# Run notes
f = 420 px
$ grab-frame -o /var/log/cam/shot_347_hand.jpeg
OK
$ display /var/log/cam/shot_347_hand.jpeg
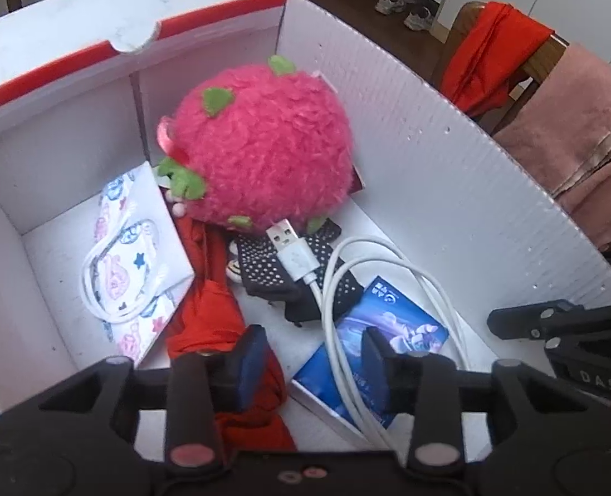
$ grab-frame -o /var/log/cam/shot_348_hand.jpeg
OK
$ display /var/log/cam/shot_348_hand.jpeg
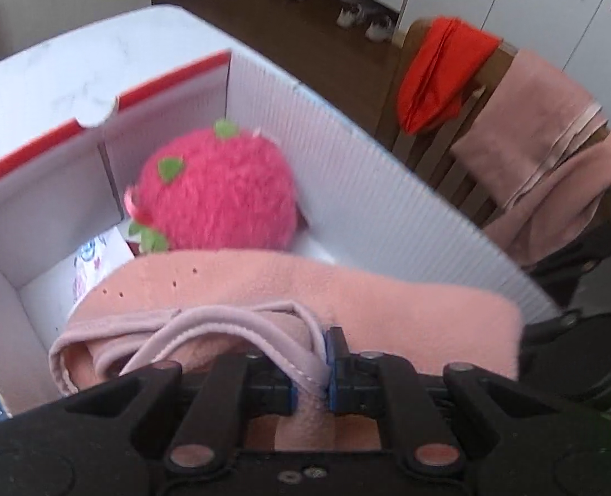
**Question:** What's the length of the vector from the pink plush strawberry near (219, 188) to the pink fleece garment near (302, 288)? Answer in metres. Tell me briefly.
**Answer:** ~0.071m

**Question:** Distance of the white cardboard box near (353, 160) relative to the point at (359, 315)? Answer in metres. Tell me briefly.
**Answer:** My estimate is 0.102m.

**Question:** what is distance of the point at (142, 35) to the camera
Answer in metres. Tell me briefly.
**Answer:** Roughly 0.413m from the viewpoint.

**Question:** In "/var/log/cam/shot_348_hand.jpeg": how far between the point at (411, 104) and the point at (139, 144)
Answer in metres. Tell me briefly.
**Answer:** Close to 0.438m.

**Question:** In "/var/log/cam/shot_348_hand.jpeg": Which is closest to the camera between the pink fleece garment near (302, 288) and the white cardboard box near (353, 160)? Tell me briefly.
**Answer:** That's the pink fleece garment.

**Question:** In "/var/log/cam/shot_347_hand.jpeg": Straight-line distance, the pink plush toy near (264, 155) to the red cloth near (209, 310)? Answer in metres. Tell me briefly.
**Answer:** 0.068m

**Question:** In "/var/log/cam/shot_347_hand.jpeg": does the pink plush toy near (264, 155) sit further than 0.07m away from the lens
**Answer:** Yes

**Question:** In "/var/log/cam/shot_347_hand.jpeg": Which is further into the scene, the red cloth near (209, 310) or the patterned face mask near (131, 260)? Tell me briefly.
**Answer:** The patterned face mask sits farther back.

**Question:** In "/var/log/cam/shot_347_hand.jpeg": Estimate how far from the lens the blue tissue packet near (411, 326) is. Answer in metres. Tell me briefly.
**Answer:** I'd estimate 0.194m.

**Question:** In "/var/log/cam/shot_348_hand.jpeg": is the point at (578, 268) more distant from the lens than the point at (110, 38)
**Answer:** No

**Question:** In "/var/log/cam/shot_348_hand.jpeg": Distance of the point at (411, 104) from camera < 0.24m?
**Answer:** No

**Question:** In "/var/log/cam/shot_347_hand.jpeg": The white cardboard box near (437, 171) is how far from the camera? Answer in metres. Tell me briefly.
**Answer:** About 0.195m.

